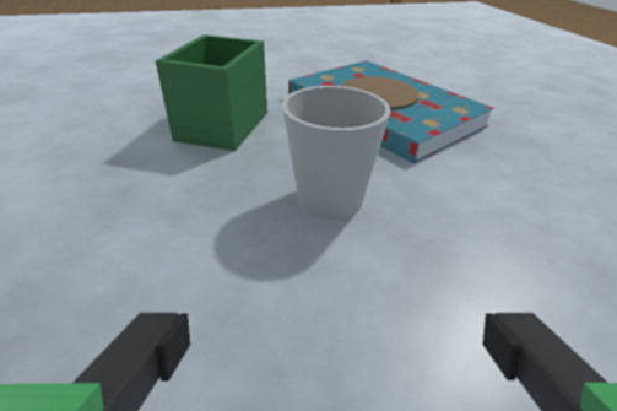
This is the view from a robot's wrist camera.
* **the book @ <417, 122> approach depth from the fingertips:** 30.3 cm.
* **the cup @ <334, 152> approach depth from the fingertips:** 15.7 cm.
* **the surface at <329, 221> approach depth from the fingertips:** 19.0 cm.
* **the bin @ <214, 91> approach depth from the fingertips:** 25.8 cm.
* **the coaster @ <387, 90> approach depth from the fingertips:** 36.5 cm.
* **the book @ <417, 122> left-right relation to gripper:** Right.
